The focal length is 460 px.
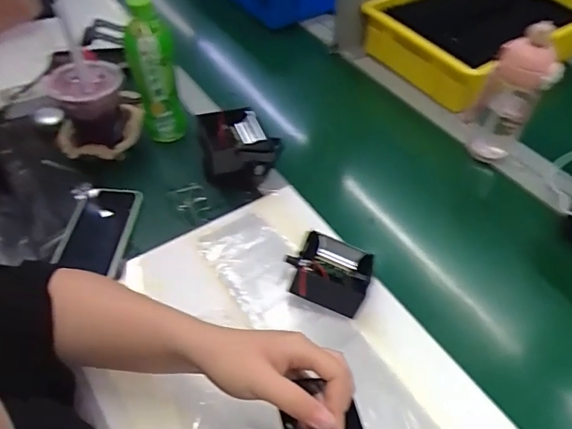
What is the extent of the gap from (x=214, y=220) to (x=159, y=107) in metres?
0.17

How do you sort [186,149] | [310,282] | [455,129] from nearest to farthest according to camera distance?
1. [310,282]
2. [186,149]
3. [455,129]

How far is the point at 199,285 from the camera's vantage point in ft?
1.76

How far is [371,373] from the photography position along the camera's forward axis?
473 mm

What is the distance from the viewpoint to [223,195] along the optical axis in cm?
63.3

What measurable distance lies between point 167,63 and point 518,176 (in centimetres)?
52.9

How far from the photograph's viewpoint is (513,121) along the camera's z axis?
0.67 metres

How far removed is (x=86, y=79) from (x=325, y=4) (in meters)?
0.51

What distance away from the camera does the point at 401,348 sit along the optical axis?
1.717 feet

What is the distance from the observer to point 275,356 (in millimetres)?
354

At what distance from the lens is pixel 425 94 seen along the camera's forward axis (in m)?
0.80

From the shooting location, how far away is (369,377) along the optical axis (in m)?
0.47

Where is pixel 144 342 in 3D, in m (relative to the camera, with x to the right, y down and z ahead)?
(-0.117, 0.106, 0.380)

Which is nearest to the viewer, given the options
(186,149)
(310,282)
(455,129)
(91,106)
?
(310,282)

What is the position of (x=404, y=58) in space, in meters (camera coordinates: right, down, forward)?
(0.198, -0.262, 0.776)

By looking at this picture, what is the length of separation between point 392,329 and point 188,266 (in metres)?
0.25

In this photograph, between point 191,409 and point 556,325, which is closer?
point 191,409

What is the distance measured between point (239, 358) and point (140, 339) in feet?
0.29

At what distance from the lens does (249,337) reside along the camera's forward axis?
37.0 centimetres

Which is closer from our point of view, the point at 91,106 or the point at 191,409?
the point at 191,409

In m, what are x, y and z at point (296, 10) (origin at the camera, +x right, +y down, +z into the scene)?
(0.021, -0.391, 0.883)

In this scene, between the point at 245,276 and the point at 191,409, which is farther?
the point at 245,276

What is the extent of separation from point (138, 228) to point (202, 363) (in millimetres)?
293
